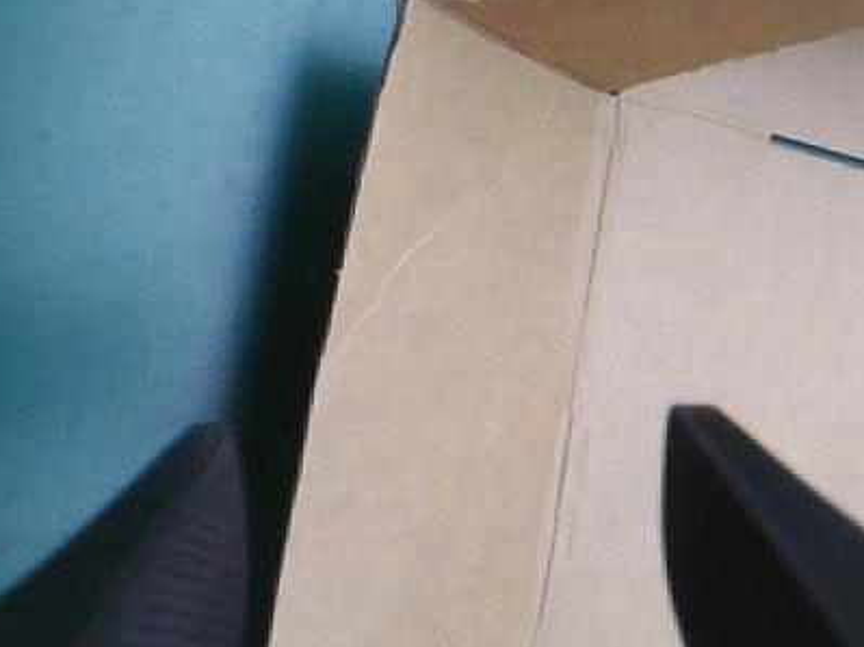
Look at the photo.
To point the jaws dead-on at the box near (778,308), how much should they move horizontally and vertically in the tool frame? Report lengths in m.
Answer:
0.115 m right and 0.087 m down.
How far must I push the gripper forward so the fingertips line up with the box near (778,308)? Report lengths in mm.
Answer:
227 mm.
